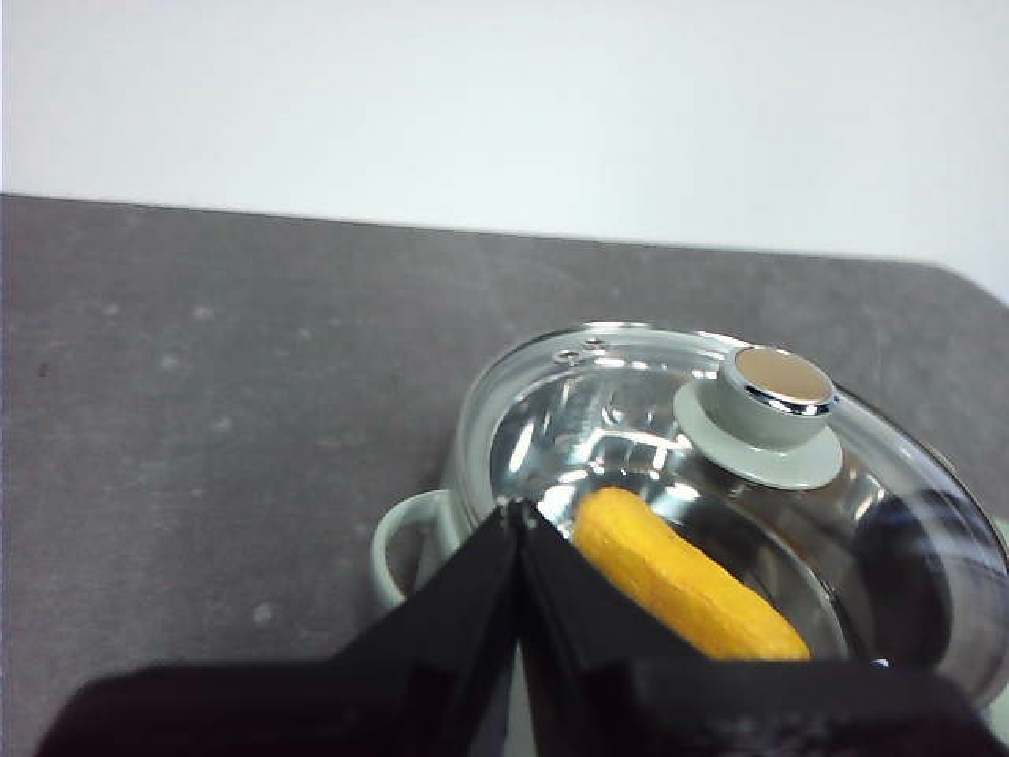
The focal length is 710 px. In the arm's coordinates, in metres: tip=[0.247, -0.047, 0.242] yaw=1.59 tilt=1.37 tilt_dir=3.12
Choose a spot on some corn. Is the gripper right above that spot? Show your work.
Corn: at (683, 579)
Spot straight below the gripper: below the image
Gap right in the image ~ 0.107 m
Gap up in the image ~ 0.131 m
Image right, in the arm's axes = (cos(yaw), sin(yaw)) = (cos(1.59), sin(1.59)) = (-0.019, 1.000)
Image up, in the arm's axes = (-sin(yaw), cos(yaw)) = (-1.000, -0.019)
Move = gap right * image right + gap up * image up = 0.107 * (-0.019, 1.000) + 0.131 * (-1.000, -0.019) = (-0.133, 0.105) m
Target = tip + move = (0.247, -0.047) + (-0.133, 0.105) = (0.114, 0.058) m
Length of the move = sqrt((-0.133)**2 + 0.105**2) = 0.169 m
Lined up (within 0.02 m)? 0.169 >= 0.02, so no
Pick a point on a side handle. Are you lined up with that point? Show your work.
Side handle: at (407, 544)
Spot straight below the gripper: below the image
Gap right in the image ~ -0.022 m
Gap up in the image ~ 0.207 m
Image right, in the arm's axes = (cos(yaw), sin(yaw)) = (cos(1.59), sin(1.59)) = (-0.019, 1.000)
Image up, in the arm's axes = (-sin(yaw), cos(yaw)) = (-1.000, -0.019)
Move = gap right * image right + gap up * image up = -0.022 * (-0.019, 1.000) + 0.207 * (-1.000, -0.019) = (-0.207, -0.026) m
Target = tip + move = (0.247, -0.047) + (-0.207, -0.026) = (0.040, -0.073) m
Length of the move = sqrt((-0.207)**2 + (-0.026)**2) = 0.209 m
Lined up (within 0.02 m)? 0.209 >= 0.02, so no
